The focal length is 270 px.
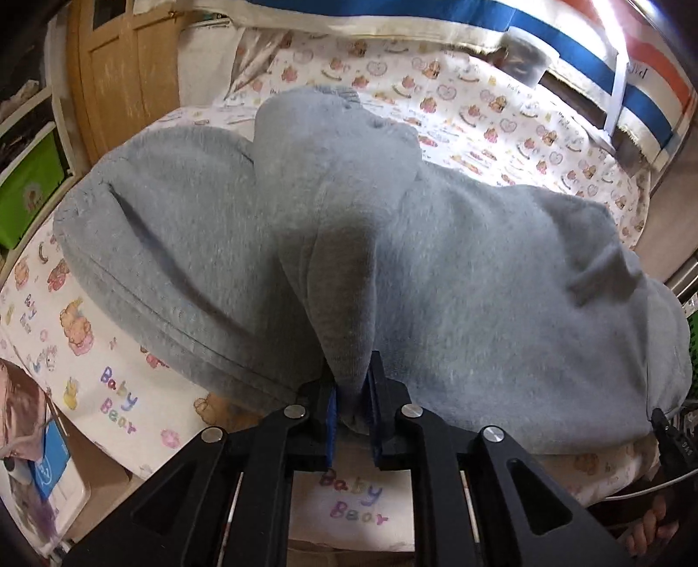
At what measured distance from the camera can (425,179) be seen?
0.623 feet

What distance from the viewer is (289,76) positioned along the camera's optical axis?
1.185ft

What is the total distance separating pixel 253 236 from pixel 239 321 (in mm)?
53

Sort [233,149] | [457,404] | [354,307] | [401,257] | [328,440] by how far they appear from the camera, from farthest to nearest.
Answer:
[233,149]
[401,257]
[457,404]
[354,307]
[328,440]

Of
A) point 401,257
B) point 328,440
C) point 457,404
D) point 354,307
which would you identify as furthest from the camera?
point 401,257

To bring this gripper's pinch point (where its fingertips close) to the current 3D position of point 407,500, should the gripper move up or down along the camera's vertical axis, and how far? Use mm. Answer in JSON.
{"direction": "down", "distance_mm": 70}

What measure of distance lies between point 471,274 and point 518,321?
46 millimetres

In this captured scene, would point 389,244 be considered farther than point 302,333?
Yes

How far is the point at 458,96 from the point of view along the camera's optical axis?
0.353 m

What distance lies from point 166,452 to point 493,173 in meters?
0.432

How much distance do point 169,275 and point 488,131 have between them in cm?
53.7

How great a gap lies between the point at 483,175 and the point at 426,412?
12.49 inches

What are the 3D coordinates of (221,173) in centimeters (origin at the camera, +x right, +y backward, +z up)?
(-9.1, -16.7, 8.5)

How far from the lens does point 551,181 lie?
396 millimetres

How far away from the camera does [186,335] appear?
0.114m

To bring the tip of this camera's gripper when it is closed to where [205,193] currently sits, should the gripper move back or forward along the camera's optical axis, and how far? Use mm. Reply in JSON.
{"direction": "forward", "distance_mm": 28}

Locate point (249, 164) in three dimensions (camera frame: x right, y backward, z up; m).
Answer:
(-0.071, -0.173, 0.093)

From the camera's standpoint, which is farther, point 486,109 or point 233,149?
point 486,109

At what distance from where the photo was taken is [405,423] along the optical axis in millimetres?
74

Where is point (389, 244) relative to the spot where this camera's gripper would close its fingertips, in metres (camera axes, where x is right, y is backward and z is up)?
(0.024, -0.020, 0.061)

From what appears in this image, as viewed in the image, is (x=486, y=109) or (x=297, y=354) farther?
(x=486, y=109)

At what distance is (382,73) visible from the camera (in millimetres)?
351

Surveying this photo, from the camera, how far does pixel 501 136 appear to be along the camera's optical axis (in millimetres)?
388

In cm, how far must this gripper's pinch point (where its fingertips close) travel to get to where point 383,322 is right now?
2.7

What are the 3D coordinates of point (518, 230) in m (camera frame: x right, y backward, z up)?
(0.137, -0.179, 0.049)

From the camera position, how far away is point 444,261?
0.514 feet

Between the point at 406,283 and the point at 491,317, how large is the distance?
0.196 ft
